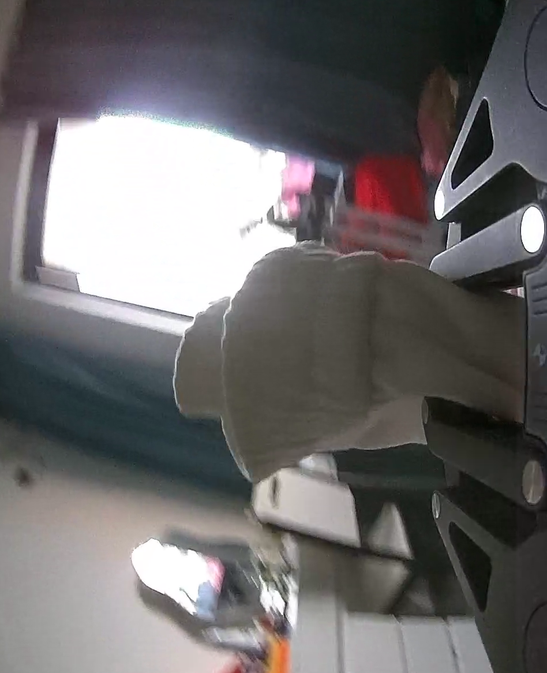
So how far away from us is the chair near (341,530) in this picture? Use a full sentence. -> The estimated depth of the chair near (341,530) from the camera is 1.29 m.
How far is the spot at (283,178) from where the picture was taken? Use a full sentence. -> The camera sees the spot at (283,178) at a depth of 1.61 m.
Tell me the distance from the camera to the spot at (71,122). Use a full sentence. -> The spot at (71,122) lies at roughly 1.49 m from the camera.
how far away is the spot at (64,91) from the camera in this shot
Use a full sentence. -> The z-distance from the camera to the spot at (64,91) is 1.44 m.
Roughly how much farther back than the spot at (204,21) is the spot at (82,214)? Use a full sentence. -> Taking the spot at (204,21) as the reference, the spot at (82,214) is farther away by 0.44 m.
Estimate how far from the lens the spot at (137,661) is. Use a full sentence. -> By my estimate, the spot at (137,661) is 1.09 m from the camera.
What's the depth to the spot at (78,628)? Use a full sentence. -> From where the picture was taken, the spot at (78,628) is about 1.14 m away.
